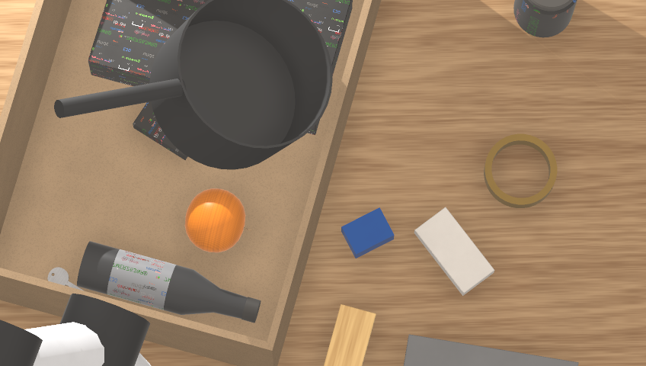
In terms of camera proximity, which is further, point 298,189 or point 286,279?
point 298,189

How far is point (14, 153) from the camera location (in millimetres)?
3805

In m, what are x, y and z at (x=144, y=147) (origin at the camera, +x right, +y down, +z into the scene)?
(-0.232, -0.046, 3.889)

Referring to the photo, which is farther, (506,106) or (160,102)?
(506,106)

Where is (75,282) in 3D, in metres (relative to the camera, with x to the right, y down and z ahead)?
(-0.319, 0.128, 3.852)

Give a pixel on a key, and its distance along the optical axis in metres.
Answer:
(61, 277), 3.851 metres

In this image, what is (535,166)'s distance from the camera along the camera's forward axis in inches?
153.08

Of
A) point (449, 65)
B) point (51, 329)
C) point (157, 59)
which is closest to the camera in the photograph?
point (51, 329)

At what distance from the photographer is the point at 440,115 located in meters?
3.902

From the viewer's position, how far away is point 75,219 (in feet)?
12.694

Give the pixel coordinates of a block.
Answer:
[367, 232]

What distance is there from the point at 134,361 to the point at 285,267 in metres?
0.387

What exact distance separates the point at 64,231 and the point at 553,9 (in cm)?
69.0

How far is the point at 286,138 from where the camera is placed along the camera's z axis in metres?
3.718

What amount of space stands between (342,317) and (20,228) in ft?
1.420

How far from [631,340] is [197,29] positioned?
68.7 centimetres

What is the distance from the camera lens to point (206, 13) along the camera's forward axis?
368.3 cm

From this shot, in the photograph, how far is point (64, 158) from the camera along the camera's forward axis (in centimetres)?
388.5

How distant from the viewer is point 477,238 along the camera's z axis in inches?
152.31
